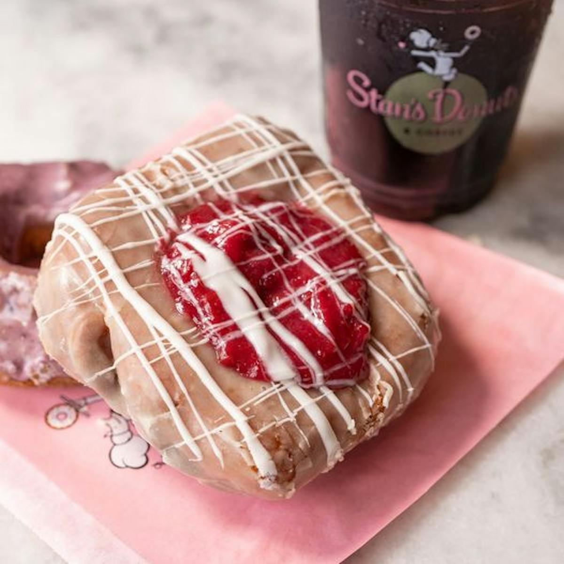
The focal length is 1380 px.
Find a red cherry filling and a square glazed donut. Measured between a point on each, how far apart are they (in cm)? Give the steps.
Red cherry filling: at (271, 291), depth ≈ 37.2 cm
Square glazed donut: at (238, 309), depth ≈ 36.3 cm
Gap in the image plane ≈ 1.0 cm
Depth gap = 37.2 - 36.3 = 0.9 cm
Straight-line distance = √(gap in the image plane² + depth gap²) = √(1.0² + 0.9²) = 1.3 cm
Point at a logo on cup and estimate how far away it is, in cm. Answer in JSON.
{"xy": [431, 96], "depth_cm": 41.5}
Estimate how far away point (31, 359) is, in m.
0.393
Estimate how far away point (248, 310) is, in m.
0.364
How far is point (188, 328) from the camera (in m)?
0.362
